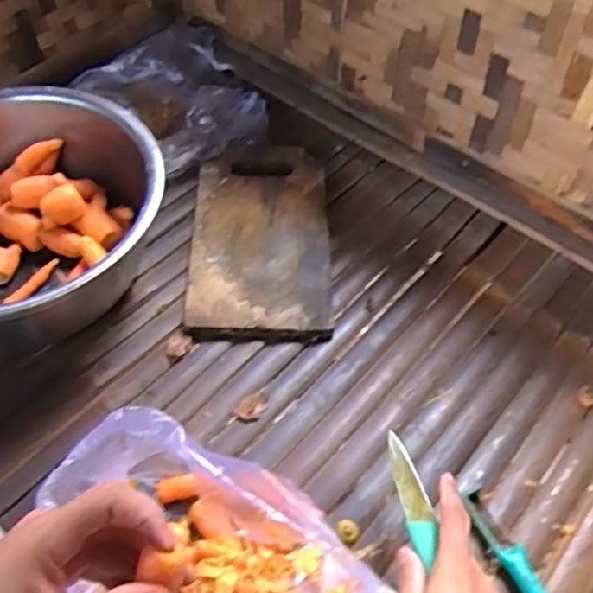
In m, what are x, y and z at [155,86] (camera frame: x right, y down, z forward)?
(-0.187, -0.278, 0.827)

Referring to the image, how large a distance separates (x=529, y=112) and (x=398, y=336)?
0.914 feet

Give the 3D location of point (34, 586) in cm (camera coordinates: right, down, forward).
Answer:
(-13.0, 14.3, 32.3)

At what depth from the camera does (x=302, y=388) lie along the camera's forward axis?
648mm

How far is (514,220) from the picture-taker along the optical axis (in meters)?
0.774

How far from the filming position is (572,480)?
23.65 inches

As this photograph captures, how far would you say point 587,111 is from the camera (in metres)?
0.652

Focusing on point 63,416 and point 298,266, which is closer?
point 63,416

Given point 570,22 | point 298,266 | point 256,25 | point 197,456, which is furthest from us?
point 256,25

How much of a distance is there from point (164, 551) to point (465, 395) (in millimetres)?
385

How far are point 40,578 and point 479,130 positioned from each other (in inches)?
25.19

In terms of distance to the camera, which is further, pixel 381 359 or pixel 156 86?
pixel 156 86

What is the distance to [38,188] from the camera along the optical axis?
2.271ft

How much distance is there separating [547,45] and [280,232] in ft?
1.099

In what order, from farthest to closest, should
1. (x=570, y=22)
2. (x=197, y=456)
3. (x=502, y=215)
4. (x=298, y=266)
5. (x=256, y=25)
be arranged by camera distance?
(x=256, y=25) → (x=502, y=215) → (x=298, y=266) → (x=570, y=22) → (x=197, y=456)

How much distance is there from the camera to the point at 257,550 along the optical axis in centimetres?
51.6

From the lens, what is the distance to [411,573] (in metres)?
0.467

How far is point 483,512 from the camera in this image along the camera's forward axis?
577 mm

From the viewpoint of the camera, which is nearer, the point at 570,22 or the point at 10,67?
the point at 570,22

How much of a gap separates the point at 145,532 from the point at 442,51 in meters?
0.598

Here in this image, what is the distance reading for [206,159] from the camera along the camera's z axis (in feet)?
2.638

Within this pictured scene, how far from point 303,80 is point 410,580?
65.0 centimetres

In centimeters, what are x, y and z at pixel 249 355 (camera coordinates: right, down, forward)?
(-4.9, 5.9, 66.2)
